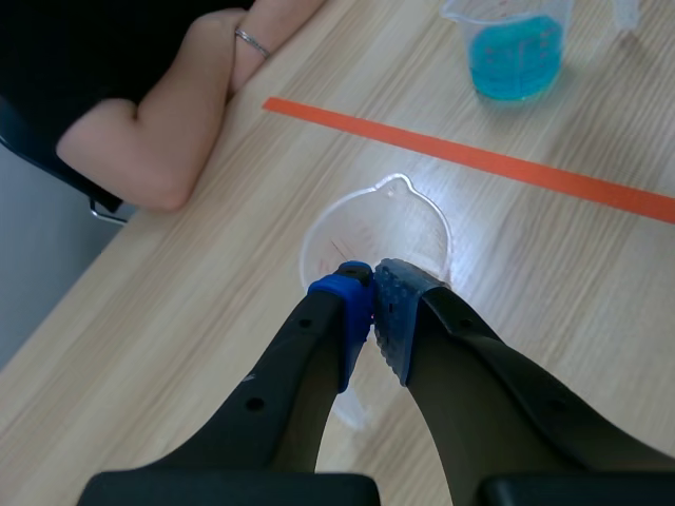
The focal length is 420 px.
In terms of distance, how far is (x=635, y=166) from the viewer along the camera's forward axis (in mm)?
299

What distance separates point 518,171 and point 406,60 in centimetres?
19.9

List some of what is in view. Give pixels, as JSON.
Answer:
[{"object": "empty beaker", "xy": [377, 235]}]

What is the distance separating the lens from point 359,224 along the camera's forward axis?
0.912 feet

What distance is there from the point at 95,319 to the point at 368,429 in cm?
32.8

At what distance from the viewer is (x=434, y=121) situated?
39.2cm

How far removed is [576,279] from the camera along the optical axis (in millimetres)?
279

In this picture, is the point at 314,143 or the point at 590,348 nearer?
the point at 590,348

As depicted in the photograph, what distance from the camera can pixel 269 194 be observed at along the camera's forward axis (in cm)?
43.1

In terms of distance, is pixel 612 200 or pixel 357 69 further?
pixel 357 69

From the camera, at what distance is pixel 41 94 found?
397 mm

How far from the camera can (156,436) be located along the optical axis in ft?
1.13

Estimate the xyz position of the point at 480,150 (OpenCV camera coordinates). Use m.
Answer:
(0.121, -0.097, 0.357)

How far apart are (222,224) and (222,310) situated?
102 mm

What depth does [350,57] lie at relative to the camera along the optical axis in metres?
0.49

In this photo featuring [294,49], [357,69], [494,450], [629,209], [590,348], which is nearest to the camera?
[494,450]

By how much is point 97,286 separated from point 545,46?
1.635 feet

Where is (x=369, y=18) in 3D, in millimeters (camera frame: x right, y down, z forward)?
(36, -303, 512)
